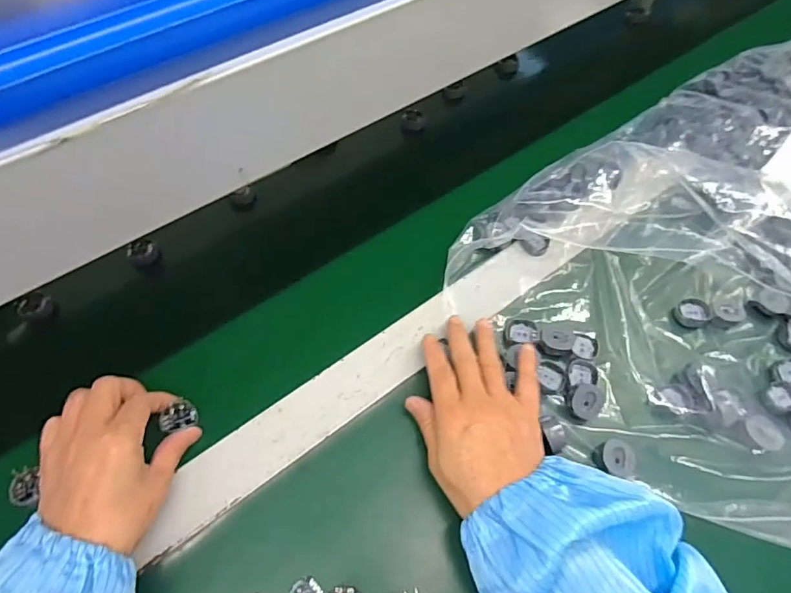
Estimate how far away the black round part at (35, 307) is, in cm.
47.4
